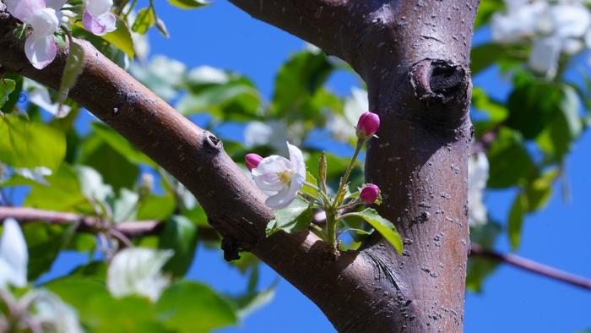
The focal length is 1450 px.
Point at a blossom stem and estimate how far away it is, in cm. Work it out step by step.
Pixel: (348, 172)
Edges: (333, 207), (361, 140)
Apparent span = √((361 − 333)² + (207 − 140)²) = 73 px
Actual span ≈ 3.9 cm
Depth = focal length × actual span ÷ apparent span = 1450 × 3.9 ÷ 73 = 77.5 cm
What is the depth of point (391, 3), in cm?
86.5
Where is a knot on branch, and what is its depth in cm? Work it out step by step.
Pixel: (441, 90)
Edges: (423, 59), (460, 122)
Apparent span = √((460 − 423)² + (122 − 59)²) = 73 px
Actual span ≈ 4.1 cm
Depth = focal length × actual span ÷ apparent span = 1450 × 4.1 ÷ 73 = 81.4 cm
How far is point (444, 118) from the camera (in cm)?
81.9
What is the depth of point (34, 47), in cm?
73.8
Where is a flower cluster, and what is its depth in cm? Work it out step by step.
Pixel: (317, 194)
Edges: (253, 177), (393, 226)
Apparent span = √((393 − 253)² + (226 − 177)²) = 148 px
Actual span ≈ 7.9 cm
Depth = focal length × actual span ÷ apparent span = 1450 × 7.9 ÷ 148 = 77.4 cm
